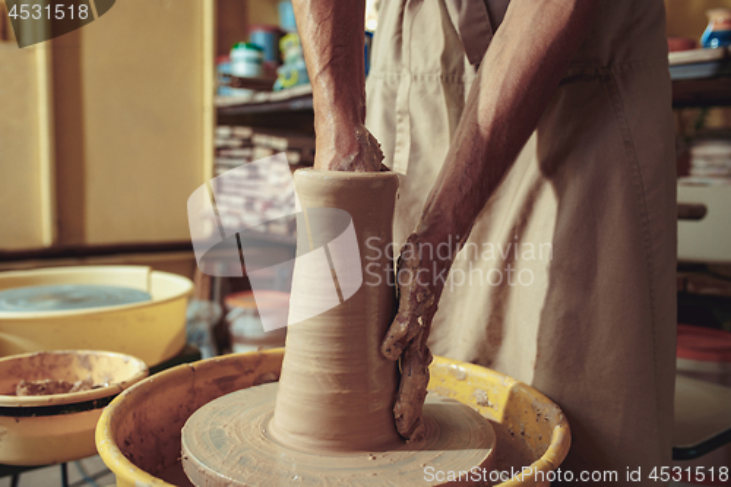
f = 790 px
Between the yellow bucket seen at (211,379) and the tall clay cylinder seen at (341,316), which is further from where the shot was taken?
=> yellow bucket
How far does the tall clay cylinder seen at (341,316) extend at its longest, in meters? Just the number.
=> 0.269
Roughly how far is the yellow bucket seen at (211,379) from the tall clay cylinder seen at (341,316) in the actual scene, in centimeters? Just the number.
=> 25.3
